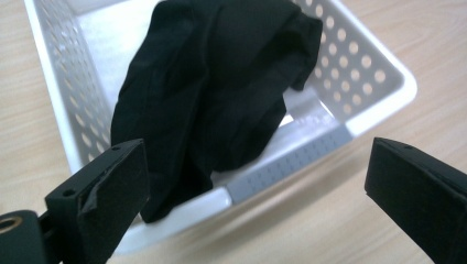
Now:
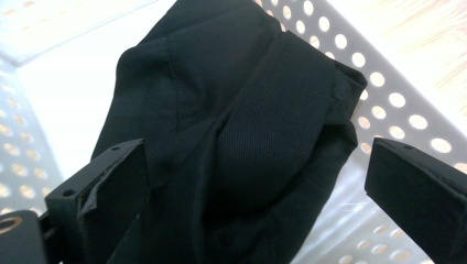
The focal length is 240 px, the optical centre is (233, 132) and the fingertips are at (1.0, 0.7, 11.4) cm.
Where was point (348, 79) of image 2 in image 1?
[309, 21]
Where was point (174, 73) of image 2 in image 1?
[194, 15]
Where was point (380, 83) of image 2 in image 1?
[331, 23]
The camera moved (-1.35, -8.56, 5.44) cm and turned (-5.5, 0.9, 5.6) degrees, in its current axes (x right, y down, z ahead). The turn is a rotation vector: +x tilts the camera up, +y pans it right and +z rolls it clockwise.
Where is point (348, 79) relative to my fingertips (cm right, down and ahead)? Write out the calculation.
Same point in image 1: (309, 21)
Lens distortion: small
Without the rotation = (309, 21) rotated by (5.5, -0.9, -5.6) degrees = (296, -15)
Disparity in y = -15 - 79 = -94 px
Pixels from centre = -15 - 132 = -147 px
Depth = (focal length * move down - pixels from centre * move ahead) / disparity = (240 * (-8.56) - (-147) * 5.44) / (-94) = (-2054.4 - (-799.68)) / (-94) = -1254.72 / (-94) = 13.3 cm
Right of the camera = (x - centre x) * depth / focal length = (348 - 233) * 13.3 / 240 = 6.4 cm
Down from the camera = (y - centre y) * depth / focal length = (79 - 132) * 13.3 / 240 = -2.9 cm
From the fingertips = (right, down, depth) - fingertips = (6.4, -2.9, 13.3) - (1.0, 0.7, 11.4) = (5.4, -3.6, 1.9) cm
Between the fingers? no
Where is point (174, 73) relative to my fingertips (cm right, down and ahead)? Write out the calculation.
Same point in image 1: (194, 15)
Lens distortion: small
Without the rotation = (194, 15) rotated by (5.5, -0.9, -5.6) degrees = (175, -10)
Disparity in y = -10 - 73 = -83 px
Pixels from centre = -10 - 132 = -142 px
Depth = (focal length * move down - pixels from centre * move ahead) / disparity = (240 * (-8.56) - (-142) * 5.44) / (-83) = (-2054.4 - (-772.48)) / (-83) = -1281.92 / (-83) = 15.4 cm
Right of the camera = (x - centre x) * depth / focal length = (174 - 233) * 15.4 / 240 = -3.8 cm
Down from the camera = (y - centre y) * depth / focal length = (73 - 132) * 15.4 / 240 = -3.8 cm
From the fingertips = (right, down, depth) - fingertips = (-3.8, -3.8, 15.4) - (1.0, 0.7, 11.4) = (-4.8, -4.5, 4.0) cm
Between the fingers? no
